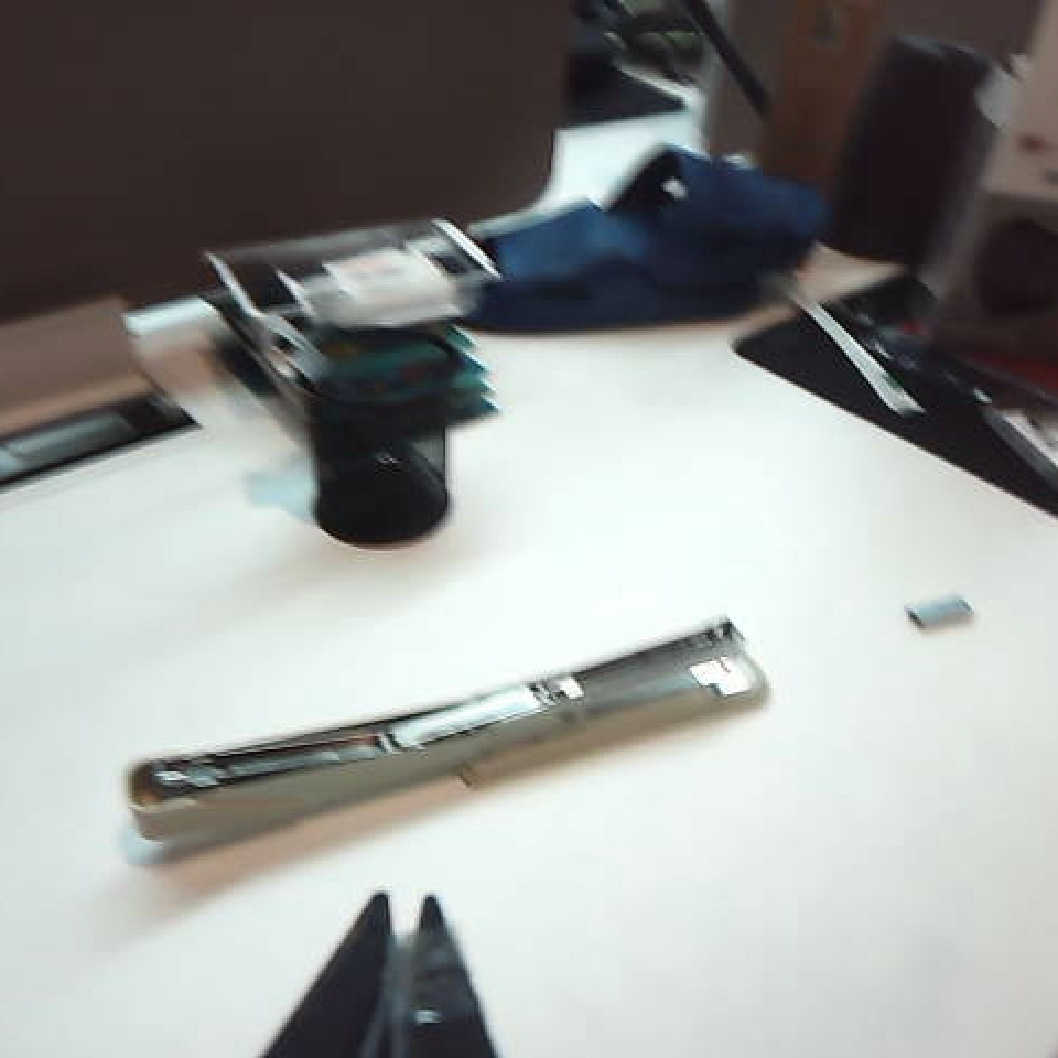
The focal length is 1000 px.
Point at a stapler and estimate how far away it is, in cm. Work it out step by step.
Pixel: (439, 735)
Edge pixels: (133, 816), (745, 654)
Size in the image = sqrt((745 - 133)^2 + (816 - 654)^2) = 633 px
Real size: about 27.6 cm
Distance from the camera = focal length * real size / size in the image = 1000 * 27.6 / 633 = 43.6 cm
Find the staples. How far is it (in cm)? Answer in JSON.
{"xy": [937, 611], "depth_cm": 54.1}
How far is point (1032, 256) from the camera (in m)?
0.705
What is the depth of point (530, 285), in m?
0.760
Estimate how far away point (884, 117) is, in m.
0.805
